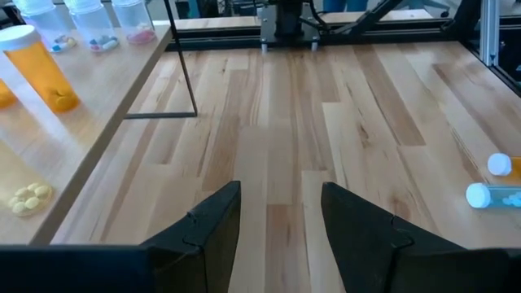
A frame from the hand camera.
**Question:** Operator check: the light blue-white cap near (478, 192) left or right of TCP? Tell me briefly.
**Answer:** Right, judging by the image.

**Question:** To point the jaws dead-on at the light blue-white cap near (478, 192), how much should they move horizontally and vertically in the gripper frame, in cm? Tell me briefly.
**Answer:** You'd move 22.5 centimetres to the right and 8.7 centimetres down.

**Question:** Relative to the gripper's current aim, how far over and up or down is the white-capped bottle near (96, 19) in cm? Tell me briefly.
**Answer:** Correction is 18.5 centimetres to the left and 8.9 centimetres up.

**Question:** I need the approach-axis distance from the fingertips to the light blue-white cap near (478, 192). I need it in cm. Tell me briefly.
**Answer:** Around 15.6 centimetres forward.

